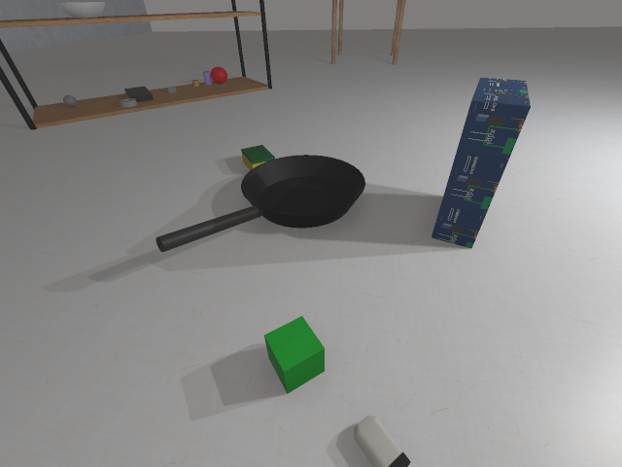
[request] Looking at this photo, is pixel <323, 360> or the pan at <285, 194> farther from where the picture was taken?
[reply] The farther one is the pan at <285, 194>.
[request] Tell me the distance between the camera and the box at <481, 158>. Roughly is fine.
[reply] Approximately 397 millimeters.
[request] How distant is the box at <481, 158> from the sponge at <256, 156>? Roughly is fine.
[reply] Just about 473 millimeters.
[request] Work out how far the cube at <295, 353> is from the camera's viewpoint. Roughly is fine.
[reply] About 293 millimeters.
